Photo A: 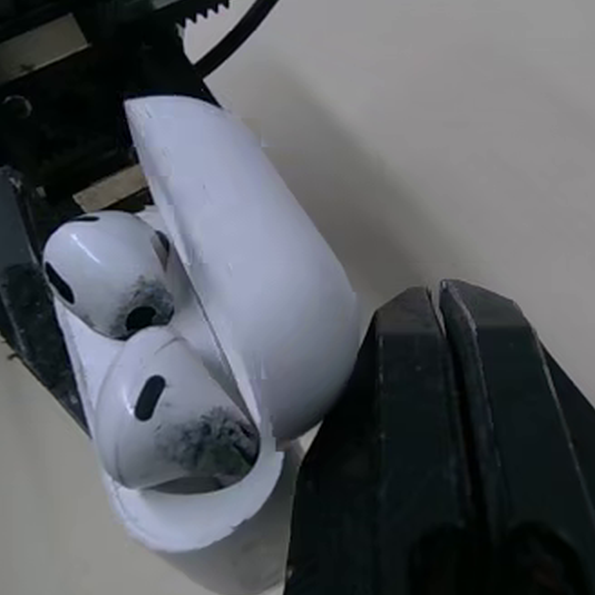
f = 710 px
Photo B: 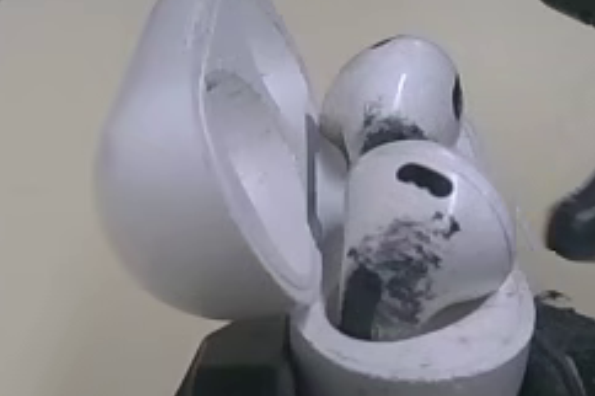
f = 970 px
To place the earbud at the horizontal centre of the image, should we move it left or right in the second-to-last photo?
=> Right.
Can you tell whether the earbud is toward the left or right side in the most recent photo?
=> Right.
